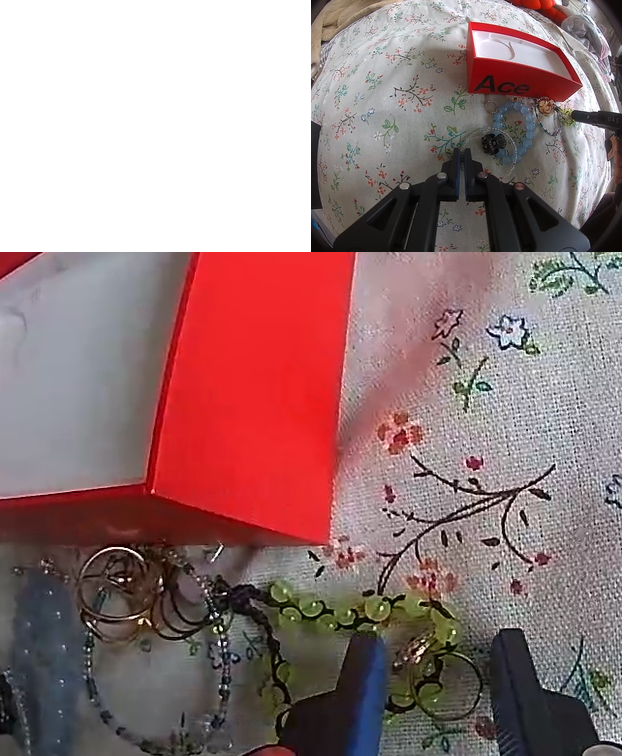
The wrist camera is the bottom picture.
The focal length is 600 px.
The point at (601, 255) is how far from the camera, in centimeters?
Looks like 12.4 cm.
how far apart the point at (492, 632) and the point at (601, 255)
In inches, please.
3.7 in or so.
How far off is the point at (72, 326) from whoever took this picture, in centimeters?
The point at (72, 326) sits about 16.4 cm away.
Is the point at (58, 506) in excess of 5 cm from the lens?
yes
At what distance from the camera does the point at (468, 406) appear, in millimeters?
It's 133 mm away.
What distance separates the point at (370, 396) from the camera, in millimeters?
About 150 mm.
